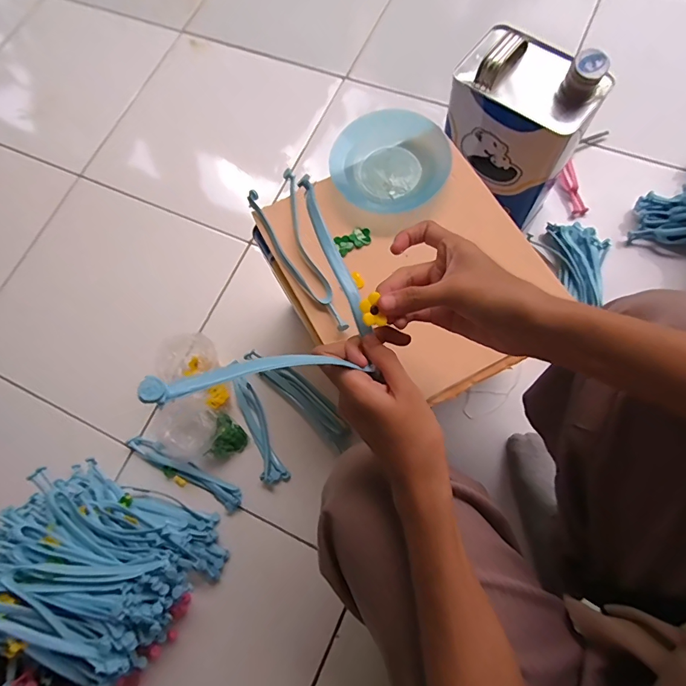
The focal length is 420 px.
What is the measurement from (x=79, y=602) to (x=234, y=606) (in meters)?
0.203

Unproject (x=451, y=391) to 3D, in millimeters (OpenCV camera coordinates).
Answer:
(105, 46, 406)

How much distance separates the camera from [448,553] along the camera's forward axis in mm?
277

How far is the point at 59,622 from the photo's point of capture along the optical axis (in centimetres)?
46.8

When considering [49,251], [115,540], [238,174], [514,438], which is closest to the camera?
[115,540]

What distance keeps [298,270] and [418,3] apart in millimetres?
884

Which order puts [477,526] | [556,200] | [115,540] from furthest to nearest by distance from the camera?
[556,200] → [115,540] → [477,526]

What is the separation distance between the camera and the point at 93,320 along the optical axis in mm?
845

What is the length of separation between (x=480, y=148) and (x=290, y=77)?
53.0 centimetres

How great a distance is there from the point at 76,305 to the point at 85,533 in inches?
19.07

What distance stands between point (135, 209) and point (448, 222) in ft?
2.256

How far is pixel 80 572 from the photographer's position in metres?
0.496

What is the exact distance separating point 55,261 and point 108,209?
0.482ft

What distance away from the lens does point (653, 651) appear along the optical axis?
0.309 m

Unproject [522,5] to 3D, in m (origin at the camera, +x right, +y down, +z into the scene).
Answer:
(0.377, -0.708, 0.885)

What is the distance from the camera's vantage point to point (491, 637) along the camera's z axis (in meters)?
0.287

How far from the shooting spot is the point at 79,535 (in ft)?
1.725

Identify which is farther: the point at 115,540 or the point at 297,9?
the point at 297,9

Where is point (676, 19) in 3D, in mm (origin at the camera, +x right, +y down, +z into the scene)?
(632, -614, 800)

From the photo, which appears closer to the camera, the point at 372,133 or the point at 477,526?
the point at 477,526

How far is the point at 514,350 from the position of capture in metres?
0.296

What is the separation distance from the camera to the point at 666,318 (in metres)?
0.324

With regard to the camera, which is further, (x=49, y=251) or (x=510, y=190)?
(x=49, y=251)
